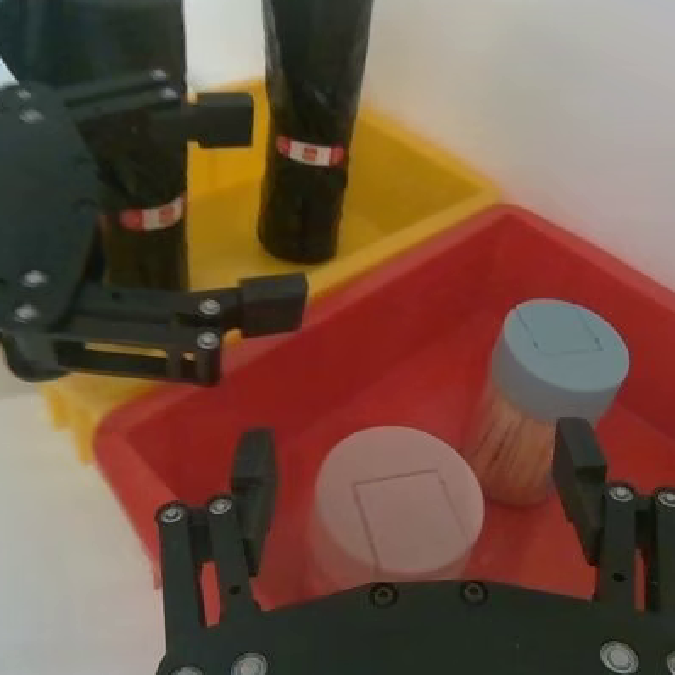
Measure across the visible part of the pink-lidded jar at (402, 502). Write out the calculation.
True span ≈ 4.8 cm
Edges: (314, 510), (483, 495)
Span in the image = √((483 − 314)² + (510 − 495)²) = 170 px
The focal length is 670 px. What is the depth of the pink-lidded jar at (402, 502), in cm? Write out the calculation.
Depth = focal length × true span / span in the image = 670 × 4.8 / 170 = 18.9 cm
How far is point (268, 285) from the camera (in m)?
0.172
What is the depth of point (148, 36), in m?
0.228
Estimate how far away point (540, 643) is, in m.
0.098
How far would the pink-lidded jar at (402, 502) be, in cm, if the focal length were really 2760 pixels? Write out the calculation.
Depth = focal length × true span / span in the image = 2760 × 4.8 / 170 = 77.9 cm
